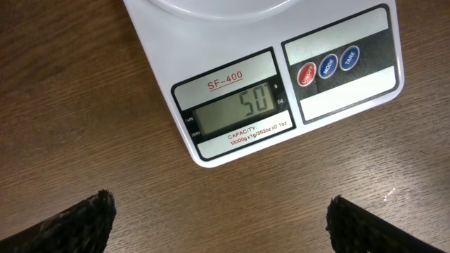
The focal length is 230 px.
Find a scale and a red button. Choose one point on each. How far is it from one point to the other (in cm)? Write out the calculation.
Scale: at (271, 67), depth ≈ 14.4 cm
Red button: at (308, 70), depth ≈ 14.7 cm
Offset in the image plane ≈ 2.5 cm
Depth offset = 14.7 - 14.4 = 0.3 cm
Distance = √(offset in the image plane² + depth offset²) = √(2.5² + 0.3²) = 2.5 cm
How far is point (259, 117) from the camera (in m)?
0.15
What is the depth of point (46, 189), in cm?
17.6
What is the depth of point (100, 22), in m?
0.16
